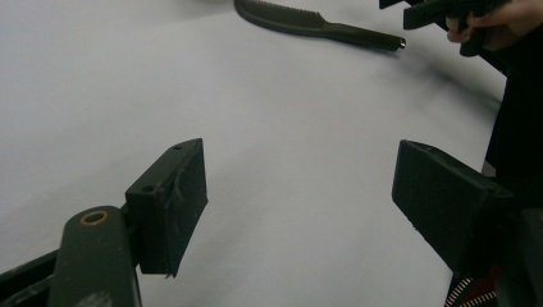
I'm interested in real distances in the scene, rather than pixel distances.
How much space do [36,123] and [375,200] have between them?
8.96 inches

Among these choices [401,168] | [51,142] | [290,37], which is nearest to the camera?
[401,168]

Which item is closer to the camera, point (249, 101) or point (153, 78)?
point (153, 78)

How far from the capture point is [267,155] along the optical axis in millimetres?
201

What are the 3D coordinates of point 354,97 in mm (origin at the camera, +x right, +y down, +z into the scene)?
(83, -57, 281)

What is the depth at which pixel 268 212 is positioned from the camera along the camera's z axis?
6.93 inches

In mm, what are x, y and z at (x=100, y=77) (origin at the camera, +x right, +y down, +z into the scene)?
(-116, -52, 187)

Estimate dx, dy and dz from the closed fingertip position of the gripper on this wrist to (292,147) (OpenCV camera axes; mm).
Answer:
(6, -7, 103)

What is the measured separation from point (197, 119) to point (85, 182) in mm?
79

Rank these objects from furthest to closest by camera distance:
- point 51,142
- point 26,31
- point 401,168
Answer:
1. point 26,31
2. point 51,142
3. point 401,168

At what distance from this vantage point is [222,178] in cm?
17.8

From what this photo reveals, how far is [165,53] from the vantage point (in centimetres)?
22.1

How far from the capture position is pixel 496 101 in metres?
0.401

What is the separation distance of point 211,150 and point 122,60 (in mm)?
96

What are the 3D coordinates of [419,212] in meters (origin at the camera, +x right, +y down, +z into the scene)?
(0.049, 0.020, 0.092)

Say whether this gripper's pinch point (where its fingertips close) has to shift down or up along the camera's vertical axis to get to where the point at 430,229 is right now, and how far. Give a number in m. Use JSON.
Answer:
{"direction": "down", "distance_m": 0.022}

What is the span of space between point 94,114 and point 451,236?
0.191 metres

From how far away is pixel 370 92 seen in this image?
0.297 meters

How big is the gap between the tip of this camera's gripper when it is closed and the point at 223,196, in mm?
75

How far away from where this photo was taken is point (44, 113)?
16.0cm

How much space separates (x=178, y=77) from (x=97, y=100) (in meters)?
0.059

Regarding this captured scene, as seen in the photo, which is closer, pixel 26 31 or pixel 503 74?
pixel 26 31

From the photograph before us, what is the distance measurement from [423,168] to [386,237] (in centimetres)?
12.7

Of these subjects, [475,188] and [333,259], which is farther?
[333,259]

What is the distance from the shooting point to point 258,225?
6.65 inches

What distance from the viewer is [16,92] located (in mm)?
160

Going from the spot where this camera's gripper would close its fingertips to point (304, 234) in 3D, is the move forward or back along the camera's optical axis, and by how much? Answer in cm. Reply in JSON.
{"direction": "forward", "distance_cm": 6.5}
